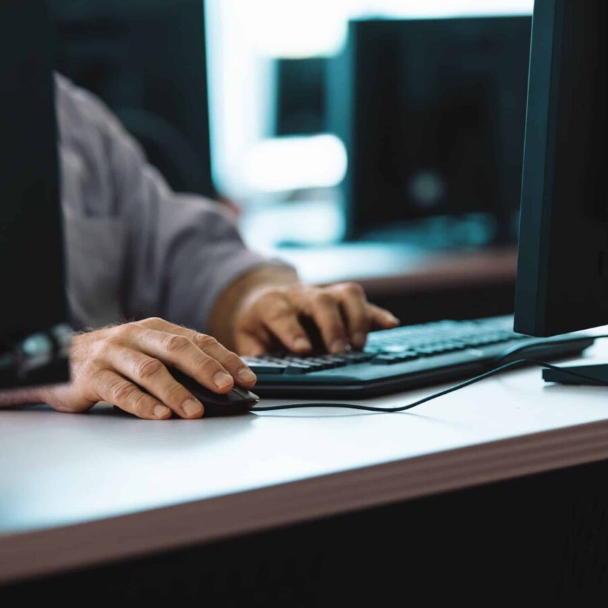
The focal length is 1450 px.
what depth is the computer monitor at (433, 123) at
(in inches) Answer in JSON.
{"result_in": 97.1}

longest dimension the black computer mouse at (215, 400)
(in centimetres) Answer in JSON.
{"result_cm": 10.4}

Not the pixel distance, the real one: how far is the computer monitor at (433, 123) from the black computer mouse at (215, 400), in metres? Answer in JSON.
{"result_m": 1.470}

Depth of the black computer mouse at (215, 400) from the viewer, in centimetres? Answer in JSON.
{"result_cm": 107.7}

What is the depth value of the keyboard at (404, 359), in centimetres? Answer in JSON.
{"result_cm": 119.2}

